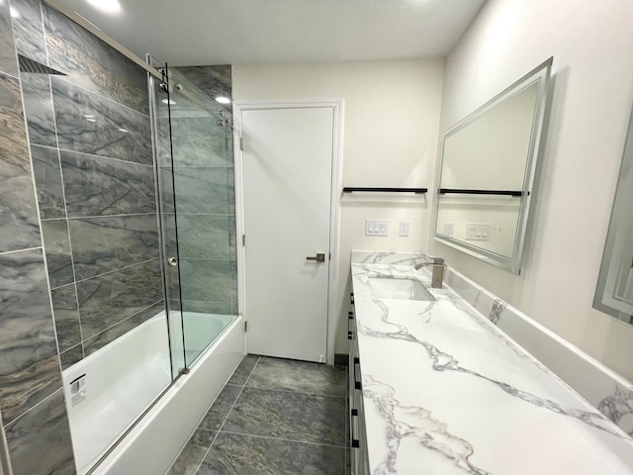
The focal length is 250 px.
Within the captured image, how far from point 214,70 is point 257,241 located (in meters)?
1.39

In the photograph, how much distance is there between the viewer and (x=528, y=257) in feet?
3.02

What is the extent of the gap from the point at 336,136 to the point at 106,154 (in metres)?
1.54

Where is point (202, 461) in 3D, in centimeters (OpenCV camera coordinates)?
(-62, 122, 135)

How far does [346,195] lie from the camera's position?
1.97 metres

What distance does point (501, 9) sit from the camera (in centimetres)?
113

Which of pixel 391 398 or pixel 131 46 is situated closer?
pixel 391 398

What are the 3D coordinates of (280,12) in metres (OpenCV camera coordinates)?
(-0.20, -1.22, 1.35)

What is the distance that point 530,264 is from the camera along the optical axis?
909 millimetres

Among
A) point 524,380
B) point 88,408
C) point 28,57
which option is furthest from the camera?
point 88,408

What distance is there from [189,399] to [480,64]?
2470 millimetres

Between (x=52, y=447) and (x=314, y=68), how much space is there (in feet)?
7.75

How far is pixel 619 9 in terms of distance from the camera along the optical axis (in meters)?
0.62

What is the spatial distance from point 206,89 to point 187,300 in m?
1.64

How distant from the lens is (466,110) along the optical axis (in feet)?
4.74

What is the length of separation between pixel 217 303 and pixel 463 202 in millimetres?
1999

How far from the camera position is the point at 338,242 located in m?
2.03

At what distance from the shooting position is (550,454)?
1.66 feet

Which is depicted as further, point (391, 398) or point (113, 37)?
point (113, 37)

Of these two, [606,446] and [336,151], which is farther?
[336,151]

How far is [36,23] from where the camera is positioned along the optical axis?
1200mm

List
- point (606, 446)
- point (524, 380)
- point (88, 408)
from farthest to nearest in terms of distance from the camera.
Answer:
1. point (88, 408)
2. point (524, 380)
3. point (606, 446)

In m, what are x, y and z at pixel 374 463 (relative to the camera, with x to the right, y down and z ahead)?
(0.11, 0.43, 0.48)
